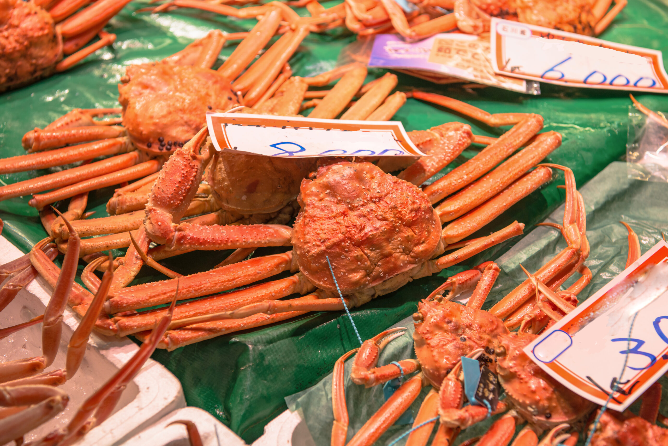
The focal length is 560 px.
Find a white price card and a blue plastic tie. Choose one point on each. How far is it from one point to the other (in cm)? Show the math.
White price card: pixel (306, 136), depth ≈ 52.1 cm
Blue plastic tie: pixel (344, 301), depth ≈ 48.8 cm
Offset in the image plane ≈ 15.2 cm
Depth offset = 52.1 - 48.8 = 3.3 cm
Total distance = sqrt(offset in the image plane^2 + depth offset^2) = sqrt(15.2^2 + 3.3^2) = 15.6 cm
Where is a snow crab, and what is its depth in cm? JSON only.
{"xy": [321, 215], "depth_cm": 48.2}
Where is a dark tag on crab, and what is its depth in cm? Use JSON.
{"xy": [488, 388], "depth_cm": 41.4}
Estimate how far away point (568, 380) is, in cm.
39.9
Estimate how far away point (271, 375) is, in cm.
47.7
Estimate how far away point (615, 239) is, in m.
0.598
